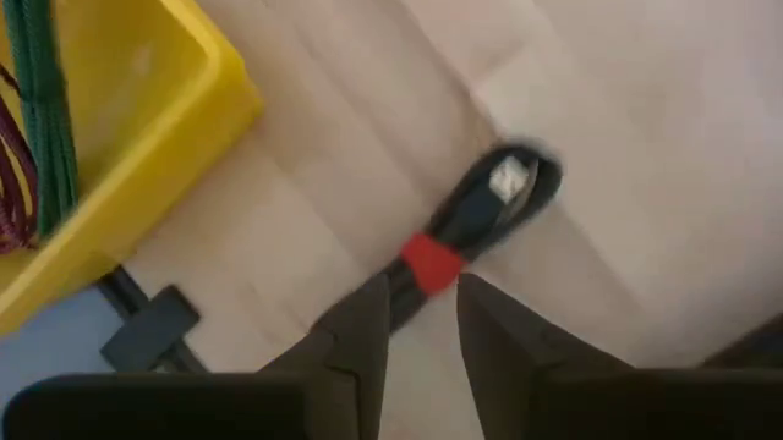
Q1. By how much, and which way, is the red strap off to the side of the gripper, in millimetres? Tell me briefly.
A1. Maybe 9 mm to the right.

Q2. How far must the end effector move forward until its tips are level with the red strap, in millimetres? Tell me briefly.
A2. Still 57 mm.

